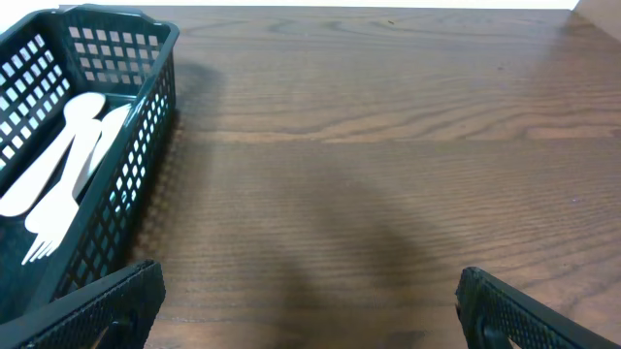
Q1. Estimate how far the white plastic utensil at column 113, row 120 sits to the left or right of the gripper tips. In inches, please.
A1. Left: 7.7 inches

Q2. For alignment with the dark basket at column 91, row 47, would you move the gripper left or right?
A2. Left

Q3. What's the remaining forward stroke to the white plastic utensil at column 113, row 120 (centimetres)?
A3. 23.2 centimetres

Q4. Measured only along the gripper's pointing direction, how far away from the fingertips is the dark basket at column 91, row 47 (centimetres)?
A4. 26.3 centimetres

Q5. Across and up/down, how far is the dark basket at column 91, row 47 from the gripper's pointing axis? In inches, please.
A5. Left: 8.6 inches, then up: 2.2 inches

